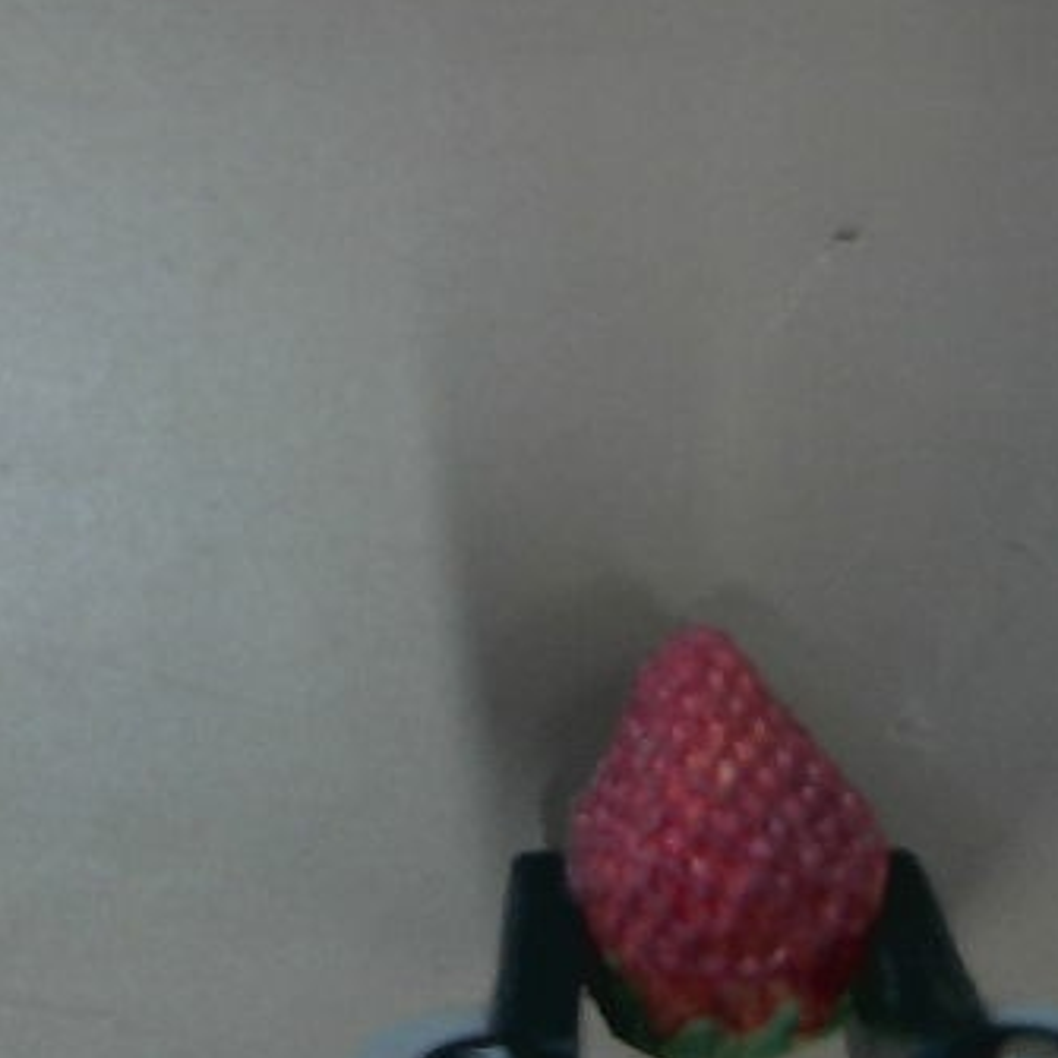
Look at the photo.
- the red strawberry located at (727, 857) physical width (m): 0.03
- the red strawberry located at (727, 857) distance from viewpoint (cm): 13
